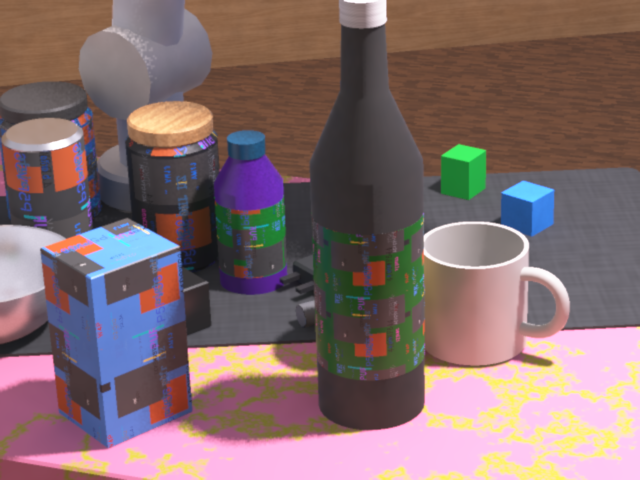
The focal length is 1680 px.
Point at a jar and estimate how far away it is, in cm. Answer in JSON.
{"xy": [175, 177], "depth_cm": 134.6}
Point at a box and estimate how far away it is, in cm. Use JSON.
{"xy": [117, 330], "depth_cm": 112.6}
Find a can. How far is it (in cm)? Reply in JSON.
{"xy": [47, 176], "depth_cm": 134.0}
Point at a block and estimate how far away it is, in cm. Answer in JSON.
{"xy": [463, 172], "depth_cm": 149.6}
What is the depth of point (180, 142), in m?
1.337
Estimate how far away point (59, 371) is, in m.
1.177
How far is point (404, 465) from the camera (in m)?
1.124
